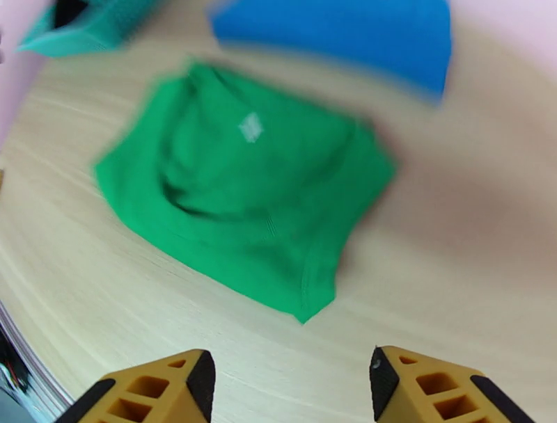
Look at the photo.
<question>Camera-to-point at (458, 116) range? Roughly is fine. Write numbers in words.</question>
<answer>two hundred forty-three millimetres</answer>
<question>I need the actual distance from the point at (455, 128) to the point at (458, 116), not the on-screen one. Roughly is fine. Write numbers in words.</question>
<answer>sixteen millimetres</answer>
<question>Given the point at (60, 298) and the point at (511, 204), return the one closer to the camera.</question>
<answer>the point at (511, 204)</answer>
<question>the depth at the point at (455, 128)? Roughly is fine. Write numbers in words.</question>
<answer>two hundred forty-one millimetres</answer>
